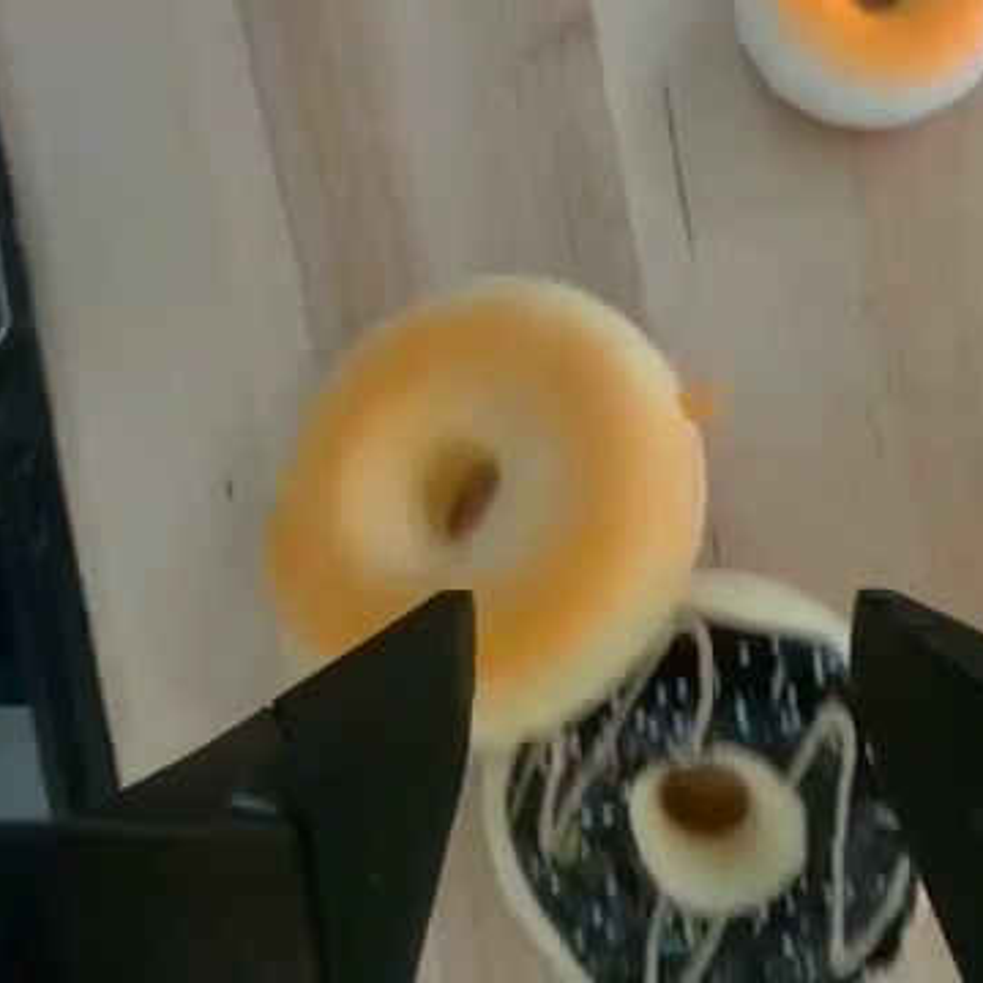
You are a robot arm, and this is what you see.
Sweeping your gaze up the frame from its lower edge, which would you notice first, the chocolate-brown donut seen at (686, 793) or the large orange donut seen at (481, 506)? the chocolate-brown donut
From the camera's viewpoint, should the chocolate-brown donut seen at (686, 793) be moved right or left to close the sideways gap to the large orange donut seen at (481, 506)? left
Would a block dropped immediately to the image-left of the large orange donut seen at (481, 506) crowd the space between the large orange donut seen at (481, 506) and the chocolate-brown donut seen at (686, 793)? no
